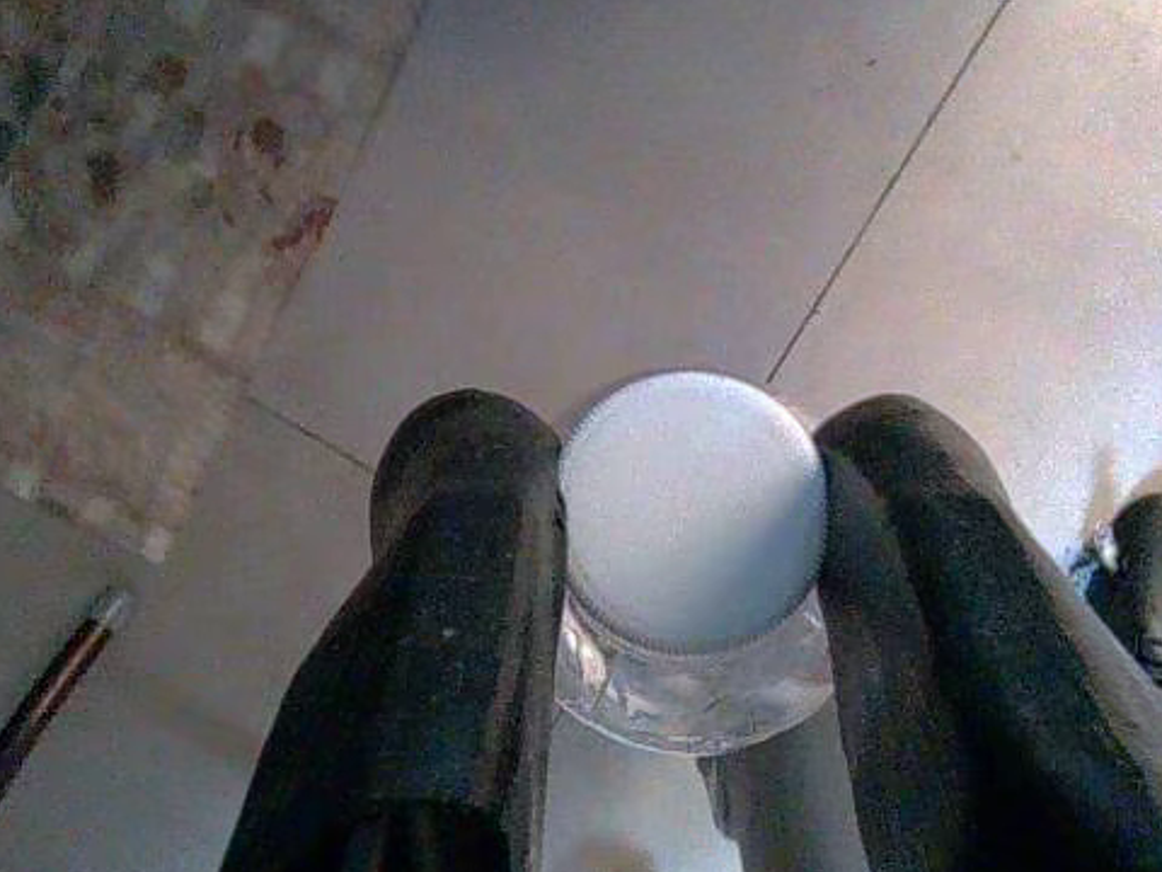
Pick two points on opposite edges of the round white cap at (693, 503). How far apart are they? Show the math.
True size: about 2.8 cm
Edges: (693, 371), (693, 652)
Size in the image = 652 - 371 = 281 px
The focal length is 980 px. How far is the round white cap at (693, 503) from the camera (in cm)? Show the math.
Distance = focal length * true size / size in the image = 980 * 2.8 / 281 = 9.8 cm
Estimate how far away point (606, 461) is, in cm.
9.6
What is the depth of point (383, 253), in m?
0.647
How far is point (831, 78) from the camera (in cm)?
61.5
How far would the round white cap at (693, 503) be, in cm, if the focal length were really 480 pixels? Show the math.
Distance = focal length * true size / size in the image = 480 * 2.8 / 281 = 4.8 cm
